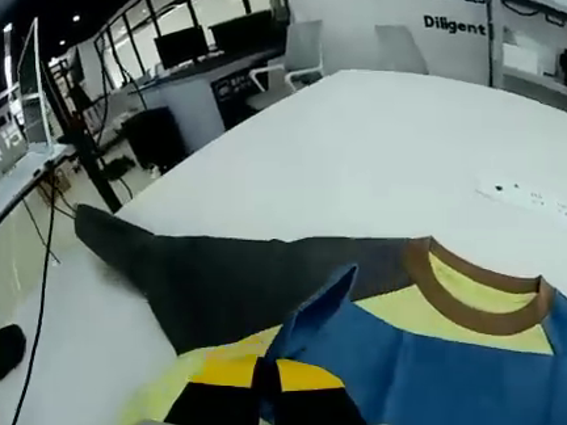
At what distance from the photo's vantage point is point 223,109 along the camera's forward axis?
74.70 inches

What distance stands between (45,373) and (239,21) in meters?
3.523

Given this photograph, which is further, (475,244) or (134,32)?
(134,32)

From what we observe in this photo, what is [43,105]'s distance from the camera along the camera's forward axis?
0.916 ft

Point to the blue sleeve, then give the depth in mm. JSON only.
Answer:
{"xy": [441, 390], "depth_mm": 124}

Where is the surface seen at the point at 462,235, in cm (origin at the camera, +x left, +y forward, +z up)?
(-17.2, 22.4, -1.9)

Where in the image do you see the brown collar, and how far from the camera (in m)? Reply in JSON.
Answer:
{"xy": [475, 297], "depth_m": 0.169}

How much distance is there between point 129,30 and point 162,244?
570.3cm

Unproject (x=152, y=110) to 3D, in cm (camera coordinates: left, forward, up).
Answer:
(112.2, 212.0, 91.7)

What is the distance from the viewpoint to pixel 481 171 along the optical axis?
0.971 ft

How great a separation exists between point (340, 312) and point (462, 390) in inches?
4.16

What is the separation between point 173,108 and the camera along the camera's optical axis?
80.23 inches

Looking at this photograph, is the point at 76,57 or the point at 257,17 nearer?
the point at 76,57

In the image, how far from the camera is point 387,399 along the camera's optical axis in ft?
0.425

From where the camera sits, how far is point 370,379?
143 millimetres

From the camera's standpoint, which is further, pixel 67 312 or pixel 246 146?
pixel 246 146

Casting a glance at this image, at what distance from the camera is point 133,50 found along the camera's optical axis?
4118 millimetres

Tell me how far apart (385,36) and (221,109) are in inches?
48.42

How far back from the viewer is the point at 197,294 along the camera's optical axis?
8.79 inches
